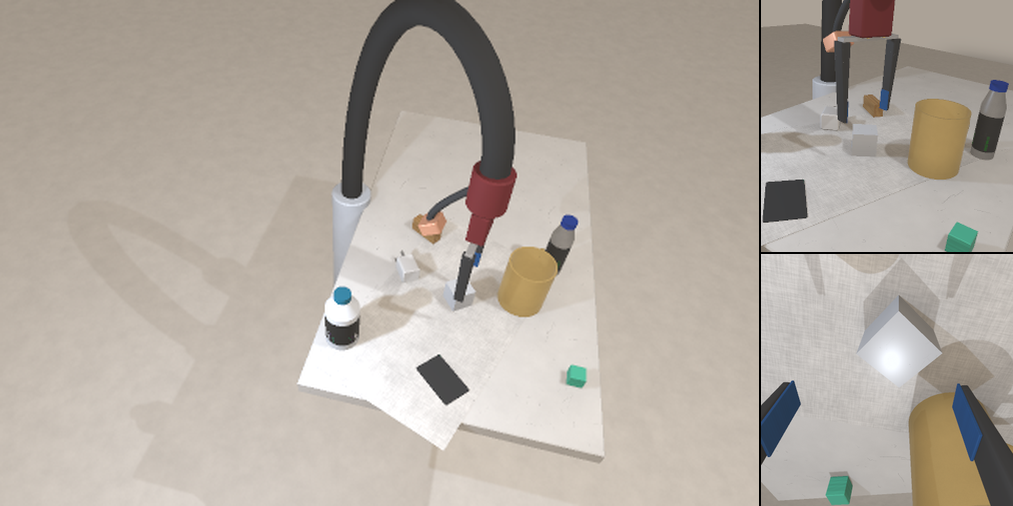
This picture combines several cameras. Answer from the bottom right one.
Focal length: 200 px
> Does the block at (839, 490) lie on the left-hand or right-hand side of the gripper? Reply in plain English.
Looks like left.
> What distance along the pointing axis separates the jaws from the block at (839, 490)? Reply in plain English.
The block at (839, 490) is 58 millimetres ahead.
